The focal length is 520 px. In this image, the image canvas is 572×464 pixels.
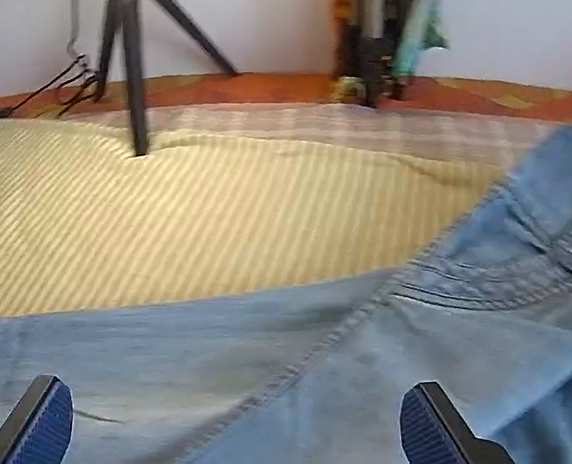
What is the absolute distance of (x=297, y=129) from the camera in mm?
452

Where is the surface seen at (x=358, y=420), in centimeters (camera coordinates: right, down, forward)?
(3.5, 8.7, 23.3)

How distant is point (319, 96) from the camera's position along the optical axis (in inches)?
19.64

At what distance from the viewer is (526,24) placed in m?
0.474

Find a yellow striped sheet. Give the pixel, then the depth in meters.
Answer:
(103, 223), 0.383 meters

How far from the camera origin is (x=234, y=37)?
1.742 ft

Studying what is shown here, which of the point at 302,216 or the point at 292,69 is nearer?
the point at 302,216

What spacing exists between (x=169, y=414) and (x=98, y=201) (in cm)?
22.0

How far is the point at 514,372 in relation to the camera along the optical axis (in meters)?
0.230

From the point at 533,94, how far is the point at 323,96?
0.224 m

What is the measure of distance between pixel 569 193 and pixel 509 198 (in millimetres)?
42

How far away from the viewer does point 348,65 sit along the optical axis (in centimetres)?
48.1

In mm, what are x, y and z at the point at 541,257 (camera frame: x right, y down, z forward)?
(152, 14, 285)

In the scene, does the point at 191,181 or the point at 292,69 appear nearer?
the point at 191,181

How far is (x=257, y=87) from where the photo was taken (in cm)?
52.4

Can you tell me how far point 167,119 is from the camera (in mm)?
482

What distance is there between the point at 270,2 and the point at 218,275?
0.312 meters

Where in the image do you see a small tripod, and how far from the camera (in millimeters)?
[133,54], 434 millimeters

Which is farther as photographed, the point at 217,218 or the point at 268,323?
the point at 217,218
